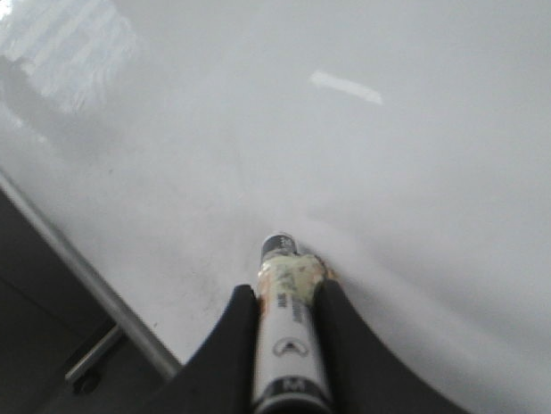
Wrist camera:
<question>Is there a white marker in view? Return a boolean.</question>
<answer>true</answer>
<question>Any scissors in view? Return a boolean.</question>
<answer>false</answer>
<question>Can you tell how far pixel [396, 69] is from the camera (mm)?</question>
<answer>approx. 182mm</answer>
